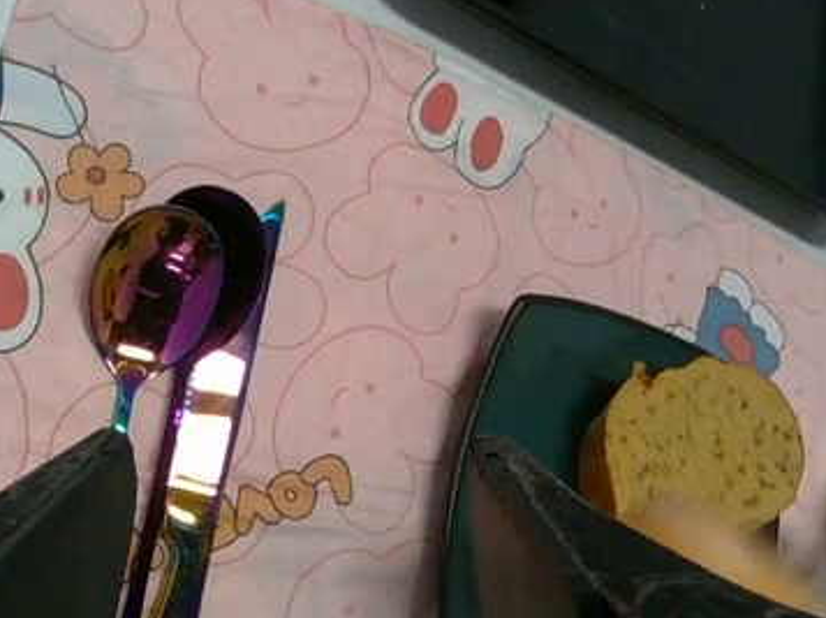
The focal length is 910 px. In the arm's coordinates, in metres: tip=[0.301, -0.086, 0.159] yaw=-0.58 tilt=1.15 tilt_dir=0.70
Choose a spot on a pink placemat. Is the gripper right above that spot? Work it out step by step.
Pink placemat: at (160, 70)
Going straight down, the gripper lands at: (56, 479)
Gap right in the image ~ 0.026 m
Gap up in the image ~ 0.134 m
Image right, in the arm's axes = (cos(yaw), sin(yaw)) = (cos(-0.58), sin(-0.58)) = (0.836, -0.548)
Image up, in the arm's axes = (-sin(yaw), cos(yaw)) = (0.548, 0.836)
Move = gap right * image right + gap up * image up = 0.026 * (0.836, -0.548) + 0.134 * (0.548, 0.836) = (0.095, 0.098) m
Target = tip + move = (0.301, -0.086) + (0.095, 0.098) = (0.396, 0.012) m
Distance to move = sqrt(0.095**2 + 0.098**2) = 0.136 m
Lined up (within 0.02 m)? 0.136 >= 0.02, so no
